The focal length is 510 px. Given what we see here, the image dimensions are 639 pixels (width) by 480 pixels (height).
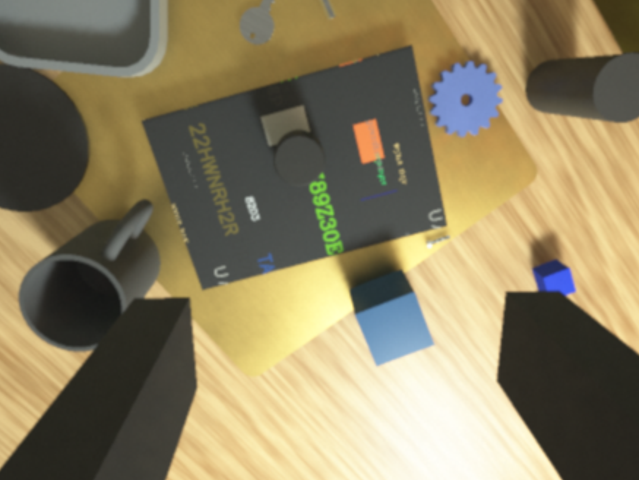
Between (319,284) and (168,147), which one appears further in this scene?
(319,284)

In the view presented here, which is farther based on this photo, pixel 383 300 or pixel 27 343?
pixel 27 343

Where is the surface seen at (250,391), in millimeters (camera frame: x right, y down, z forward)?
(-59, 129, 437)

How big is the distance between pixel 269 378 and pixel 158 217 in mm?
163

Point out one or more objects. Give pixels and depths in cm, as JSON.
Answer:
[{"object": "cylinder", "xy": [299, 158], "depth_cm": 33.2}, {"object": "gear", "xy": [477, 103], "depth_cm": 36.4}, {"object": "block", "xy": [391, 318], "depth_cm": 37.0}, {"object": "book", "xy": [320, 217], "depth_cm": 37.9}, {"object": "mug", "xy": [84, 291], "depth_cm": 38.7}]

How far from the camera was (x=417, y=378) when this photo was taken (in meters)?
0.440

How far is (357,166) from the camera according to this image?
36.9 centimetres

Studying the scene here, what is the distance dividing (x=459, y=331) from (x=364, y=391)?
96mm

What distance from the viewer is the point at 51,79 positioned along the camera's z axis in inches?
13.99

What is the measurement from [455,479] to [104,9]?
481 mm

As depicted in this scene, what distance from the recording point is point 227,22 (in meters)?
0.349

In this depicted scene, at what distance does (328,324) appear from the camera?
1.380 ft

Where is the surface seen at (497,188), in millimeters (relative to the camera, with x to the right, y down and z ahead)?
(137, -40, 392)

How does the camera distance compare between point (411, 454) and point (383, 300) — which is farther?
point (411, 454)

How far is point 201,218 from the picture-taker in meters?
0.376

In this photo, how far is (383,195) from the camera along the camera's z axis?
376 millimetres

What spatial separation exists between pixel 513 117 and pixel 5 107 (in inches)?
14.34

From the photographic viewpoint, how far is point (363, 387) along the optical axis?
44.0 cm
